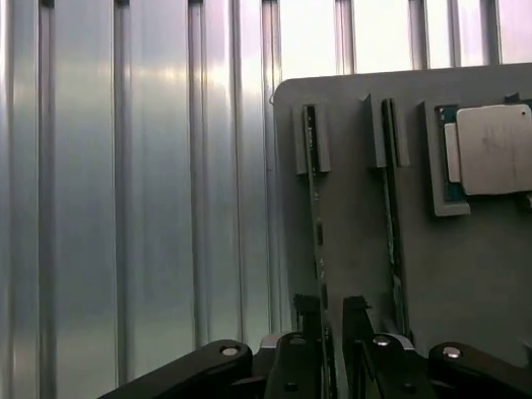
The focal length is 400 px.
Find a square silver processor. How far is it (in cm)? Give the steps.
Pixel: (491, 139)
Opposite edges: (491, 105), (498, 194)
Size in pixels = √((498 − 491)² + (194 − 105)²) = 89 px
True size ≈ 4.3 cm
Depth = focal length × true size ÷ size in pixels = 400 × 4.3 ÷ 89 = 19.3 cm
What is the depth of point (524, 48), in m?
0.216
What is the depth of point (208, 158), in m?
0.209
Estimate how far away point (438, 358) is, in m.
0.097
